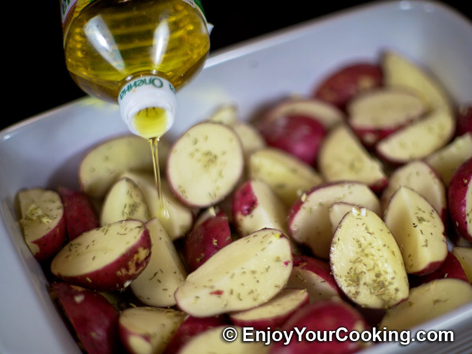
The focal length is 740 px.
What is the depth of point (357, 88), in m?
0.540
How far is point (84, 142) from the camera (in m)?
0.472
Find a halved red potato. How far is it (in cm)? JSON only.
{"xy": [238, 276], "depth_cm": 37.0}
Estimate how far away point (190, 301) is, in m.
0.368
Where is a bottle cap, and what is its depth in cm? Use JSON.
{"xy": [147, 99], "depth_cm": 36.7}
